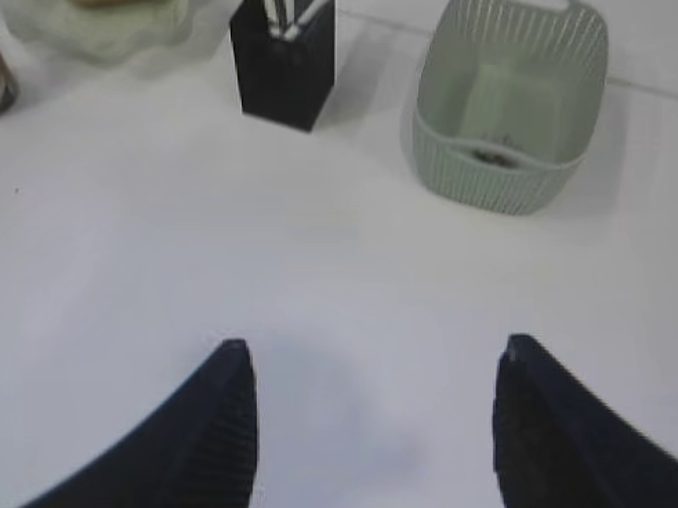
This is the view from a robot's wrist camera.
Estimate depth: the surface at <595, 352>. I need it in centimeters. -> It's 54 cm away.
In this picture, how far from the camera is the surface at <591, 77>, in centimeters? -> That's 62 cm.
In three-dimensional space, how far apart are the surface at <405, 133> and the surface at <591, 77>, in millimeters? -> My estimate is 183 mm.
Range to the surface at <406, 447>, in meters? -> It's roughly 0.50 m from the lens.
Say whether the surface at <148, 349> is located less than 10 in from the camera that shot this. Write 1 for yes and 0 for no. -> 0
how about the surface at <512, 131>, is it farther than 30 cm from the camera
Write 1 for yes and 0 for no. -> 1
